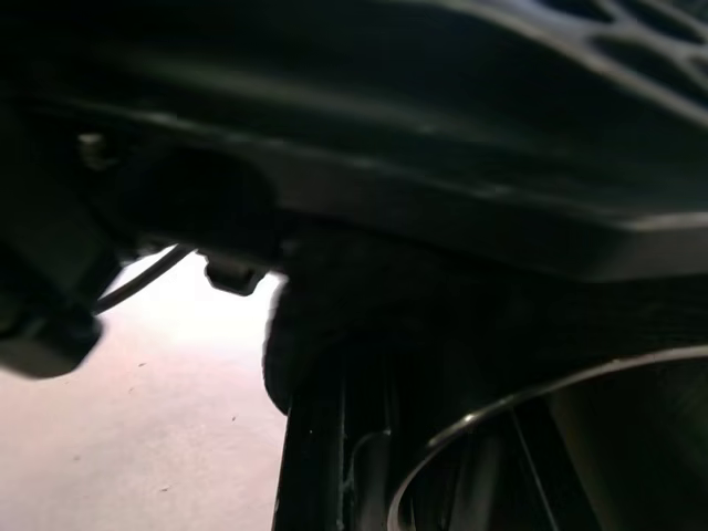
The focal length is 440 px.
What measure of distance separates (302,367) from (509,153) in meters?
0.045

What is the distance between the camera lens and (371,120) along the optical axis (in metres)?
0.052

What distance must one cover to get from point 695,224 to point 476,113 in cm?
2.5

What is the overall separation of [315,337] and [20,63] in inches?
2.11

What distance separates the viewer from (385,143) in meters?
0.052

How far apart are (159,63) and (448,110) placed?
0.111ft

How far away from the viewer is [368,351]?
68 mm

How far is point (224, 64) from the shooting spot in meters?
0.050

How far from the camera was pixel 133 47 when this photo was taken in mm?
49

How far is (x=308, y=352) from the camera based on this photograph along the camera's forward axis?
2.81 inches

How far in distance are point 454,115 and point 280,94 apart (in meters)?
0.020

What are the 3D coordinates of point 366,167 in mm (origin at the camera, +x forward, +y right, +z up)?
(54, 2, 12)

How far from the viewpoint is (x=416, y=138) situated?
2.04 inches

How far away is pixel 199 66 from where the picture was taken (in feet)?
0.165

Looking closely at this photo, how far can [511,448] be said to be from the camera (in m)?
0.060

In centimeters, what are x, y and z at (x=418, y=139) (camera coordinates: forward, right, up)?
(5.2, 0.8, 1.5)

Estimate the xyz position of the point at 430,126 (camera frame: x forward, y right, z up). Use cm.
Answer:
(5.2, 1.0, 1.6)
